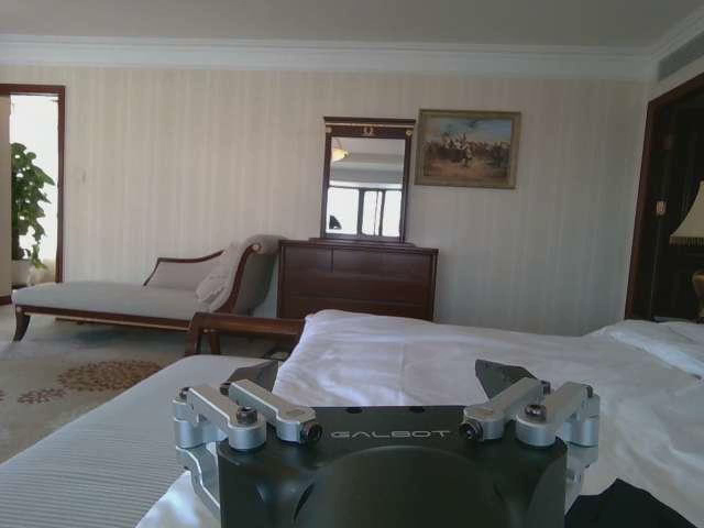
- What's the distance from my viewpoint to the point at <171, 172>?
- That's 3707 millimeters.
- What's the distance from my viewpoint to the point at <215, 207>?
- That's 3693 millimeters.
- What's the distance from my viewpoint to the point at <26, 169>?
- That's 4095 millimeters.
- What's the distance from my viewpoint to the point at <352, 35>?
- That's 3323 millimeters.
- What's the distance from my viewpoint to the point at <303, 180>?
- That's 3611 millimeters.
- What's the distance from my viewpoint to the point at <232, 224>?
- That's 3689 millimeters.
